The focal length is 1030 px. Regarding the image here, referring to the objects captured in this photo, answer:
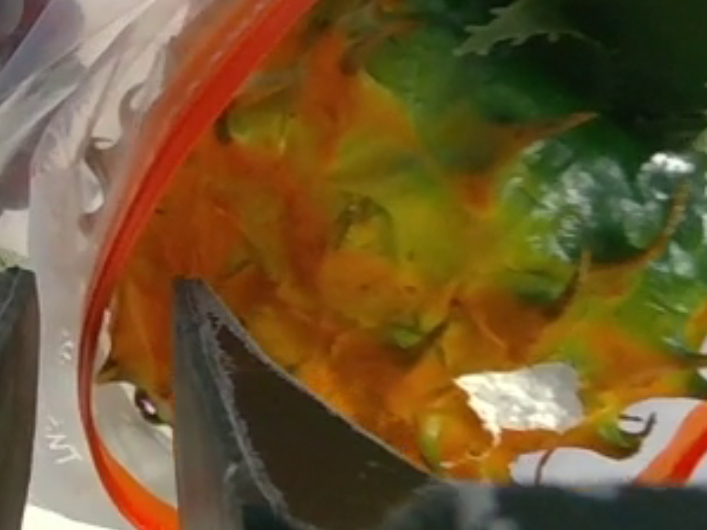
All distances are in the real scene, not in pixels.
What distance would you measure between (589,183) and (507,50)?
21mm

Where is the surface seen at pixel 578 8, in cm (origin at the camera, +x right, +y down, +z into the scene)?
(2.9, -3.5, 14.4)

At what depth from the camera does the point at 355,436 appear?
89 millimetres

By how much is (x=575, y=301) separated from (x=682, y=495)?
0.380 feet

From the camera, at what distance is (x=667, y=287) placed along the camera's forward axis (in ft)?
0.51

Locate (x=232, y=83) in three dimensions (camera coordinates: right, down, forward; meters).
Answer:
(-0.016, -0.024, 0.136)

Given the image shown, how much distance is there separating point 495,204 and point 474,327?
18 mm

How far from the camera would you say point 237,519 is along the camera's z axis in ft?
0.21

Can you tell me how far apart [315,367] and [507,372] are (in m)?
0.03

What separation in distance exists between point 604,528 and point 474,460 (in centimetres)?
13.4

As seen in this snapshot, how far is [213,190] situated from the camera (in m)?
0.15

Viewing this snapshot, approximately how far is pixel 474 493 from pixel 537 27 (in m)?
0.12

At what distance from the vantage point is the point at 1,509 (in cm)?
11.8

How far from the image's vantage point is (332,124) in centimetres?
15.0

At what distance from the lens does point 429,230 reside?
0.489 feet

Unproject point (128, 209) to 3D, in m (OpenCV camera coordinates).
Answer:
(-0.031, -0.008, 0.140)

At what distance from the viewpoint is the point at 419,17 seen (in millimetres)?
147

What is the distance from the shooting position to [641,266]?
15.3 cm
